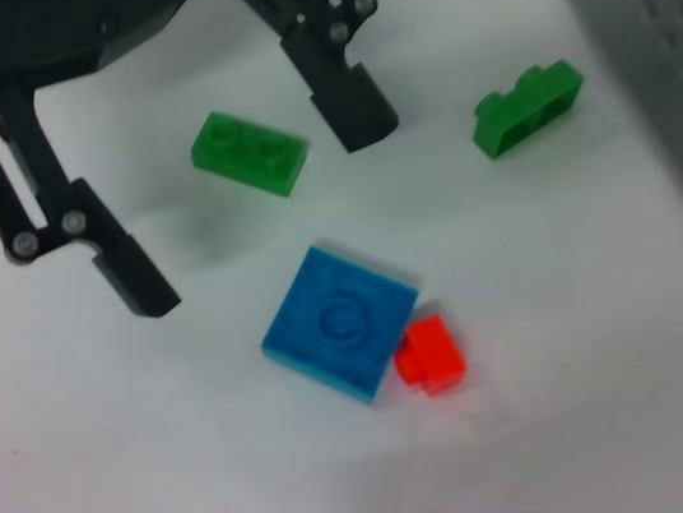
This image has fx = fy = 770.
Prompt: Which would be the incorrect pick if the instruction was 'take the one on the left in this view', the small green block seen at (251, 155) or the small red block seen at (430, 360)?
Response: the small red block

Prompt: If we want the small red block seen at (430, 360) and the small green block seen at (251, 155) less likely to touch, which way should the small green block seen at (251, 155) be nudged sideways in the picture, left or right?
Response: left

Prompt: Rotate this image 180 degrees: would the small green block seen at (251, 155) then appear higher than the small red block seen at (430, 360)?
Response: no

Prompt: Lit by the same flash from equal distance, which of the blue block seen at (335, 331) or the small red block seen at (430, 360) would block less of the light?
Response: the small red block

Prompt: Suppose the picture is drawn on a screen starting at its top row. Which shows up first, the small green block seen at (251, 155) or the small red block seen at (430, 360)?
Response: the small green block

